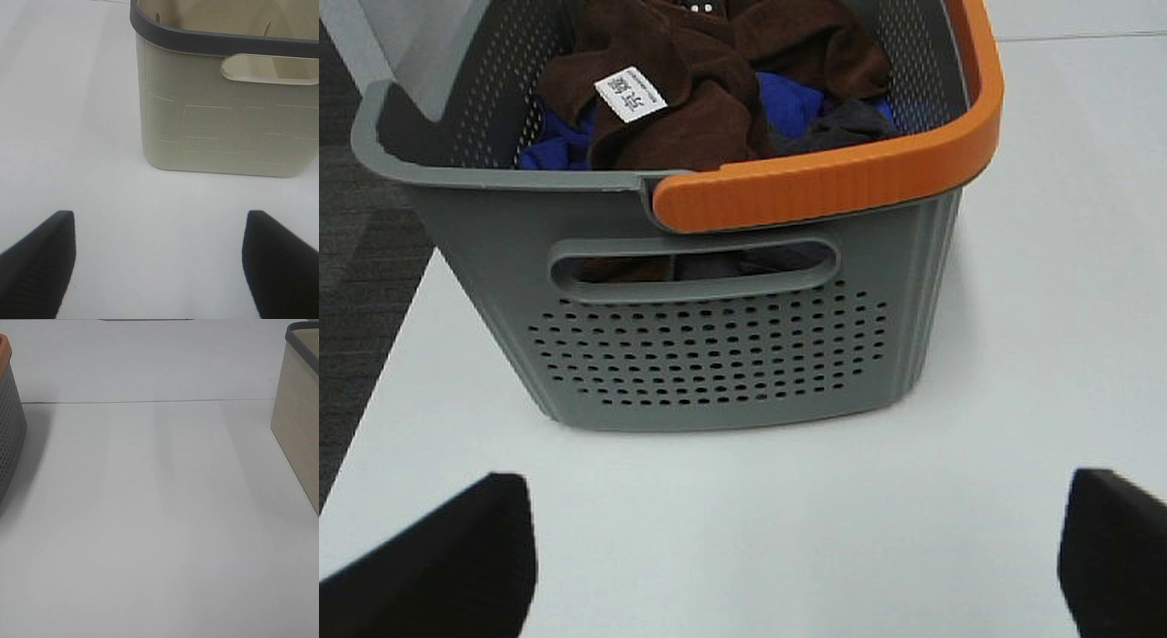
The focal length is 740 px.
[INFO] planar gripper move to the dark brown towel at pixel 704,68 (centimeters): left by 4.9 and up by 6.0
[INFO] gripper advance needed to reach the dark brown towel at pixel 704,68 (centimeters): 36.0
